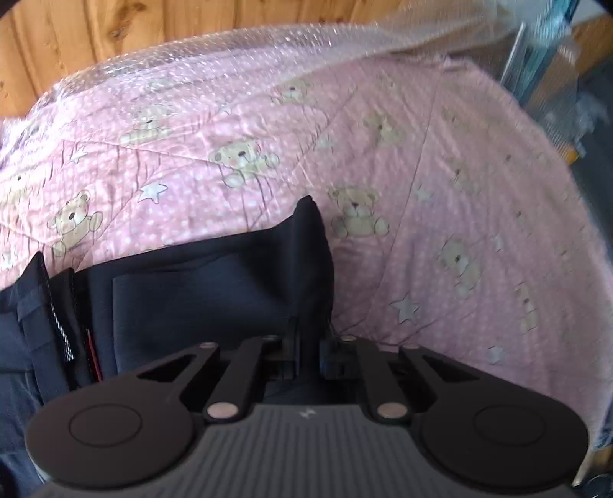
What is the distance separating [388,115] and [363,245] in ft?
0.632

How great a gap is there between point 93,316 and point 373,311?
8.74 inches

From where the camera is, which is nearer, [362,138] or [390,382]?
[390,382]

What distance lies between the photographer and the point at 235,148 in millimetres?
255

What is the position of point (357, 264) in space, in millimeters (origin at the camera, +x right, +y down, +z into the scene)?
(41, 3, 239)

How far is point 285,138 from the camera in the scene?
270mm

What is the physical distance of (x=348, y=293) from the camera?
0.228 meters

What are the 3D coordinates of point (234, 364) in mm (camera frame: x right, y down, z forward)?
(-22, 31, 80)

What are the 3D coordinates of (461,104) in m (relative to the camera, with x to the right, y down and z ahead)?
(0.267, -0.274, 0.395)

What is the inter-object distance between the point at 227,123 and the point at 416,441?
0.985 feet

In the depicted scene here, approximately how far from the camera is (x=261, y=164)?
25.4 centimetres

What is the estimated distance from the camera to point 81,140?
219 mm

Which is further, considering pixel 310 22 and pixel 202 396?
pixel 310 22

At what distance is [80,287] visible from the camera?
0.564 feet

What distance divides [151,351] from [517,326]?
0.343 metres

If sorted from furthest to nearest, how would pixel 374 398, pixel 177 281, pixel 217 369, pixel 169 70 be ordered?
pixel 169 70 > pixel 177 281 > pixel 217 369 > pixel 374 398

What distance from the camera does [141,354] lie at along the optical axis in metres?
0.158

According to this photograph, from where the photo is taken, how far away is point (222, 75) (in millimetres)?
265

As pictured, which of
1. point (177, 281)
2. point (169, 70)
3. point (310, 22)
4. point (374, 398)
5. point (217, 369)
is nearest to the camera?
point (374, 398)

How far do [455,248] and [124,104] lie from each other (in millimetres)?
385

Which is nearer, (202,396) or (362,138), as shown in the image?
(202,396)

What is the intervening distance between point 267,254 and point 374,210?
0.115m

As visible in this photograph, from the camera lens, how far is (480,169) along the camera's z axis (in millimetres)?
327
